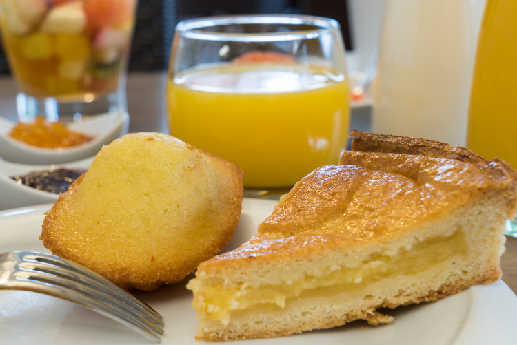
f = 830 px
In this photo, of the fork tine at (92, 305) and the glass rim at (283, 35), the one closer to the camera is the fork tine.
Measured from the camera, the farther of the glass of orange juice at (260, 93) and the madeleine cake at (146, 211) is the glass of orange juice.
The estimated distance from the glass of orange juice at (260, 93) to the fork tine at (92, 305) is five inches.
Seen from the camera, point (196, 47) lies at a depth of fourteen inches.
Point (280, 281) and point (262, 61) differ in depth, and the closer of them is point (280, 281).
The estimated distance from the glass rim at (283, 35) to the madeleine cake at (146, 211) is five inches.
The camera depth at the cream filling is ten inches.
The camera depth at point (210, 292) is ten inches.
